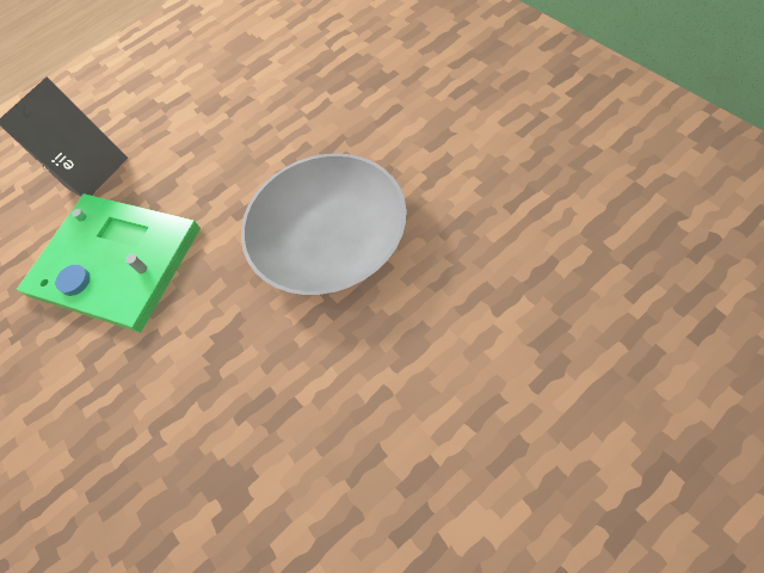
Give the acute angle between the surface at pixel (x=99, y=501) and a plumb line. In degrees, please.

90°

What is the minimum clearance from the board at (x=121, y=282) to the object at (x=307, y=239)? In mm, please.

53 mm

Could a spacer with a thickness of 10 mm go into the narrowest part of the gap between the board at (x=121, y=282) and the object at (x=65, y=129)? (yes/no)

No

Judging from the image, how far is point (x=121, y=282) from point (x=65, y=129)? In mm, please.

155 mm

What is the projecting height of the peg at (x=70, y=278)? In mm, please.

7 mm

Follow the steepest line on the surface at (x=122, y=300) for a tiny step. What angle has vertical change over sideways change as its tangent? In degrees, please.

0°

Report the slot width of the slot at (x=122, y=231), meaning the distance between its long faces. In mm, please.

21 mm

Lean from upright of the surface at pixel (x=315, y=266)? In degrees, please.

88°

